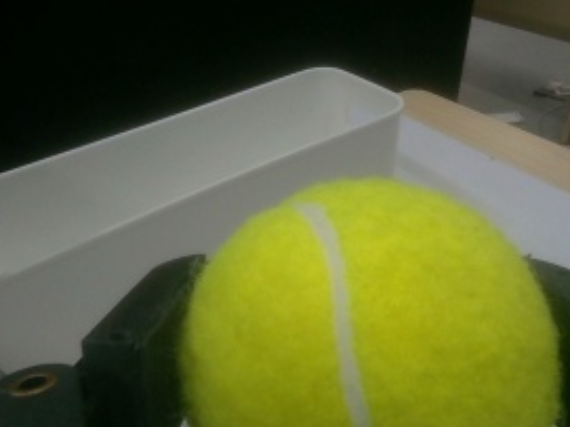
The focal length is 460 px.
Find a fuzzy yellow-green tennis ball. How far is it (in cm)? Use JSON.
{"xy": [371, 358], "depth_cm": 5.8}
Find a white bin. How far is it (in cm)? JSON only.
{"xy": [263, 141], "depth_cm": 35.0}
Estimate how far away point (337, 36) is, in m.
1.290
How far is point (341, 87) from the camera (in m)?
0.345
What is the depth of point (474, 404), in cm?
6.1
